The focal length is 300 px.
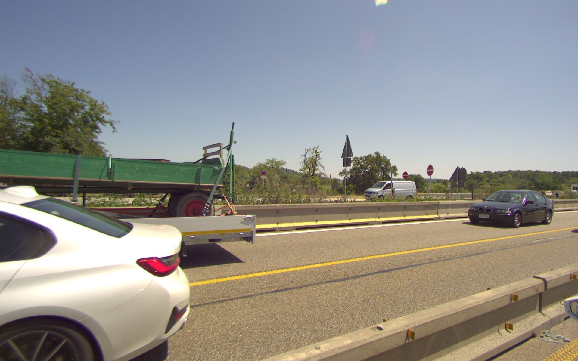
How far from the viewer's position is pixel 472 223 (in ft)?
37.8

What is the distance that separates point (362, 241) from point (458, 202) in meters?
9.25

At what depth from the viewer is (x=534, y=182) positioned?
21.7 metres

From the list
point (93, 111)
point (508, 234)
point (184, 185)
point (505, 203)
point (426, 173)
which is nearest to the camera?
point (184, 185)

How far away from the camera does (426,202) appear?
13307mm

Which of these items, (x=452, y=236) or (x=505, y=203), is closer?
(x=452, y=236)

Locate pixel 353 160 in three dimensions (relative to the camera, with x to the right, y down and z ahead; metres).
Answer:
(16.34, -5.69, 77.89)

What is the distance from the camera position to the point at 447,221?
39.9 feet

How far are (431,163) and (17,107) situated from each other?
140ft

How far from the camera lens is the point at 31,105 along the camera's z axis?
34.3 metres

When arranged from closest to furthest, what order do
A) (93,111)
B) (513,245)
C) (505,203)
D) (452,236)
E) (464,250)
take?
(464,250) → (513,245) → (452,236) → (505,203) → (93,111)

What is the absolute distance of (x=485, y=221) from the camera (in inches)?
479

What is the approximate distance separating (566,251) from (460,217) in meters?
6.72

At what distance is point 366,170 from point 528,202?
62.3 m

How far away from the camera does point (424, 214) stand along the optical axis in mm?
13113

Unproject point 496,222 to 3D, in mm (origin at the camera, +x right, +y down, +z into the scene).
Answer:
(8338, 1547, 12019)

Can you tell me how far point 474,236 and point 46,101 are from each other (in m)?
42.5

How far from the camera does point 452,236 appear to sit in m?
8.70

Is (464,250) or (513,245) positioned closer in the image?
(464,250)

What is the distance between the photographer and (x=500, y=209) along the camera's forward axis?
37.8ft

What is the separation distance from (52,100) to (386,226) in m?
40.0

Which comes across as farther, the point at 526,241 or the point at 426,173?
the point at 426,173

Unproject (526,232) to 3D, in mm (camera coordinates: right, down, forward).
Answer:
(7524, 1544, 9475)
